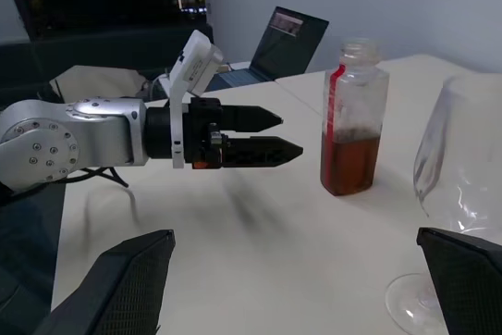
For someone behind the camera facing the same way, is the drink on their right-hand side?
Yes
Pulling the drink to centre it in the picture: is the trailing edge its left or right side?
Right
